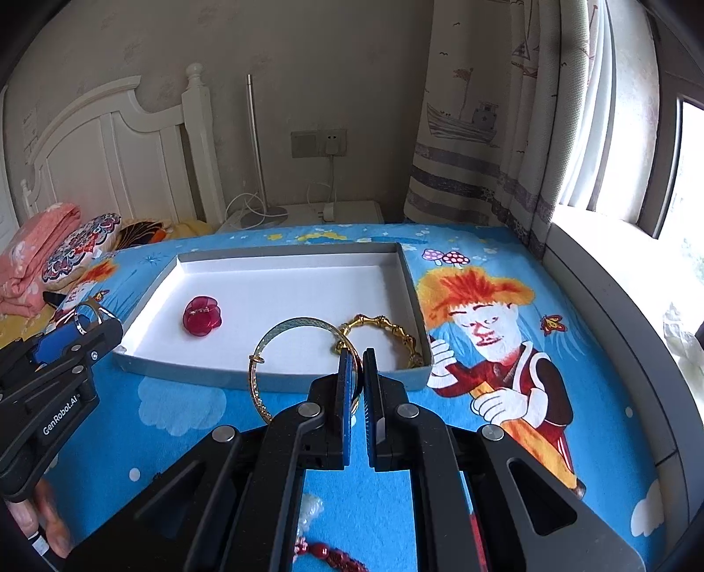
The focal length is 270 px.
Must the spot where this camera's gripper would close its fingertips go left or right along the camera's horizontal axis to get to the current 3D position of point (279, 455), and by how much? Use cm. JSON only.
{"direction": "left", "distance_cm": 1.8}

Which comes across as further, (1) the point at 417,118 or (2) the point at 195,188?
(2) the point at 195,188

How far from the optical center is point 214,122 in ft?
2.22

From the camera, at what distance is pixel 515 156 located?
0.37m

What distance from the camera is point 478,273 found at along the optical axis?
30.9 cm

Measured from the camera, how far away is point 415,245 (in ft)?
1.17

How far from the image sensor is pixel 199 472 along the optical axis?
46 millimetres

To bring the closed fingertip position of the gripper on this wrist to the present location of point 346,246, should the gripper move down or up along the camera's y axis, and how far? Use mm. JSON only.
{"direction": "up", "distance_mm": 87}

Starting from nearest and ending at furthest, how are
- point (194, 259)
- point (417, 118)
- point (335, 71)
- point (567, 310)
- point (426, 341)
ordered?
point (426, 341)
point (567, 310)
point (194, 259)
point (335, 71)
point (417, 118)

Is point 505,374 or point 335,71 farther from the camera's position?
point 335,71

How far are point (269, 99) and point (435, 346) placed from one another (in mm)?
837

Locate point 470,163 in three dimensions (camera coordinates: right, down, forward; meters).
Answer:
(0.247, -0.269, 0.489)

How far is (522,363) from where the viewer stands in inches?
8.03

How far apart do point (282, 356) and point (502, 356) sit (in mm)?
194

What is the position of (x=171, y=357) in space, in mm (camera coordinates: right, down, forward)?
(-174, 63, 212)

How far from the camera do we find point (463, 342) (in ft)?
0.74

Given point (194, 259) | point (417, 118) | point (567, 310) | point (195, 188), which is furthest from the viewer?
point (195, 188)

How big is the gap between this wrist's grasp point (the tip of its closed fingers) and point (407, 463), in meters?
0.07

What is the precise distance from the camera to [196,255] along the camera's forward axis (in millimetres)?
305

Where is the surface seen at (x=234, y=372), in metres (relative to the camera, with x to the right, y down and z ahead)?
(-0.084, 0.058, 0.173)

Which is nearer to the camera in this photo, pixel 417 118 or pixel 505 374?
pixel 505 374

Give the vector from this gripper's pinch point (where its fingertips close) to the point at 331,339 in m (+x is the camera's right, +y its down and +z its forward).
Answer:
(-0.020, 0.005, 0.103)

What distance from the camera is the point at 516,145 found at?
356mm

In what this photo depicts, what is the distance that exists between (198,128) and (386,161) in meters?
0.61

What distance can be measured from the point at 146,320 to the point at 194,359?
93 mm

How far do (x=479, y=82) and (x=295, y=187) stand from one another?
646 mm

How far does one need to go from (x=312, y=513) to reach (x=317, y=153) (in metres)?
0.87
